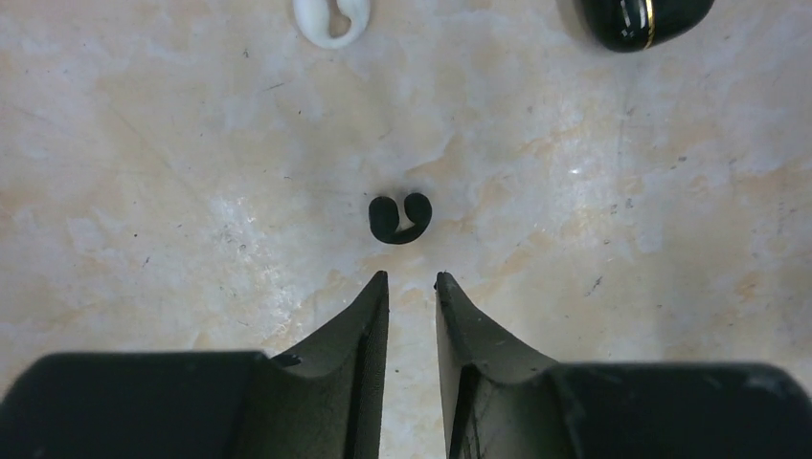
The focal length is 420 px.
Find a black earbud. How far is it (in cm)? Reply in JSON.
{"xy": [384, 219], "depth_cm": 17.6}
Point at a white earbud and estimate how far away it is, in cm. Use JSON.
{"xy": [314, 24], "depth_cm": 15.0}
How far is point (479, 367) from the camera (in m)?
0.069
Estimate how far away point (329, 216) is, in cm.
18.1
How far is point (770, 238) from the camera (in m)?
0.187
